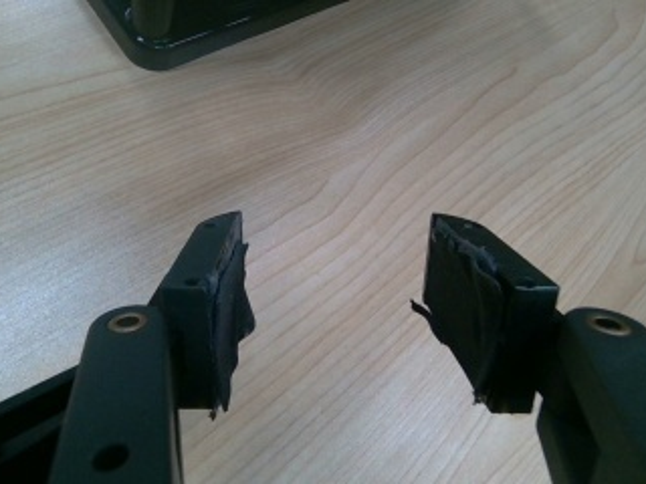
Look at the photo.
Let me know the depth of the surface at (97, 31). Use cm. About 17.0 centimeters.
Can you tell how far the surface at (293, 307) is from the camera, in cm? Close to 16.8 centimeters.
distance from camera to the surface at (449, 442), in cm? I'd estimate 17.7 centimeters.
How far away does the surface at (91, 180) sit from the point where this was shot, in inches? It's 6.0 inches away.
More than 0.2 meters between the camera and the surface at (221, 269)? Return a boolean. false
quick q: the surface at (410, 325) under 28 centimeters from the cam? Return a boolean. true
